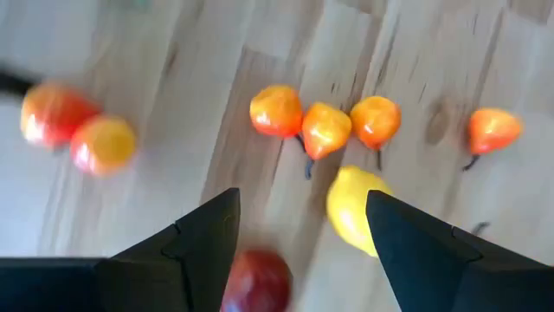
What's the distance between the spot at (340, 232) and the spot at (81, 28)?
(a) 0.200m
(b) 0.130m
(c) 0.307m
(a) 0.200m

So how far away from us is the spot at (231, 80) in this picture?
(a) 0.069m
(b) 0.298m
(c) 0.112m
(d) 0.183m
(d) 0.183m

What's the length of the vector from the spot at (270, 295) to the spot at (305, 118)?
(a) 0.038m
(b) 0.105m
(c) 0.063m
(b) 0.105m

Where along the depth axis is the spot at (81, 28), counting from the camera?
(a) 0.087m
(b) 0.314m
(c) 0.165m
(c) 0.165m

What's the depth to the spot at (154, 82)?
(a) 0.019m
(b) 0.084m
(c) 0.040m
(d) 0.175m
(d) 0.175m

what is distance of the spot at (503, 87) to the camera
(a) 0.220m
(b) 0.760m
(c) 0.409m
(a) 0.220m

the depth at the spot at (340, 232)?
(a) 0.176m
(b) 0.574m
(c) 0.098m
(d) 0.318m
(a) 0.176m

